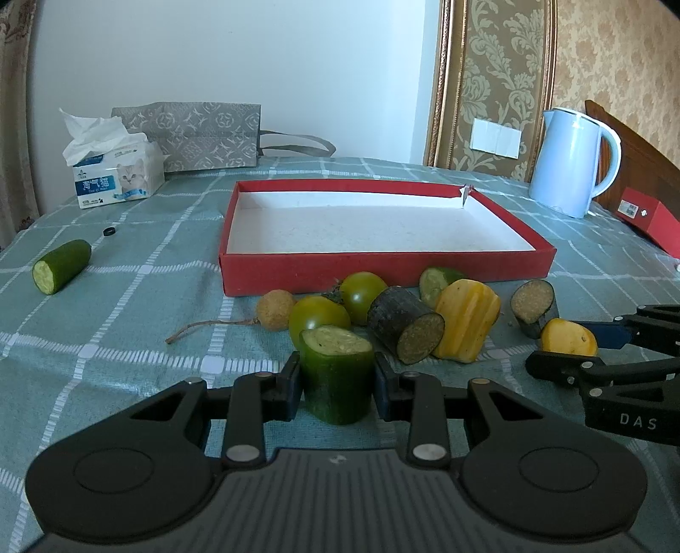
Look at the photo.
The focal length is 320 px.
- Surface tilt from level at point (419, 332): 79°
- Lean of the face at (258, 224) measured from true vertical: 89°
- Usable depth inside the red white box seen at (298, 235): 32 mm
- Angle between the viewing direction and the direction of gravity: 58°
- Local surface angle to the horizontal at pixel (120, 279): 0°
